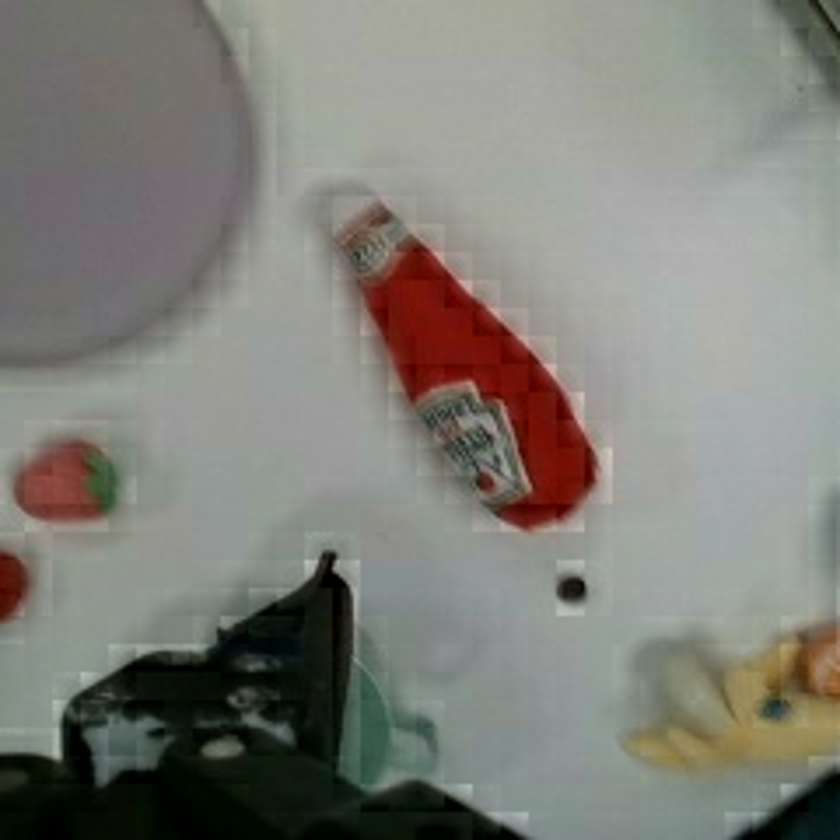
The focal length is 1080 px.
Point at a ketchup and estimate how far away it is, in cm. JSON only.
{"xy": [484, 393], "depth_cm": 50.0}
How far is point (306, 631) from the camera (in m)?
0.13
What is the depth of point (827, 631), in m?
0.54
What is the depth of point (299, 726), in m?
0.11
